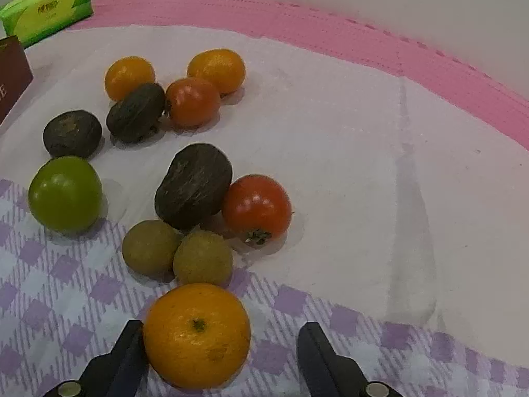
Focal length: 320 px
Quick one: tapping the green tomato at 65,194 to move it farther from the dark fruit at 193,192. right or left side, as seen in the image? right
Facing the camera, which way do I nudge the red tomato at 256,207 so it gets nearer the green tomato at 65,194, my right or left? right
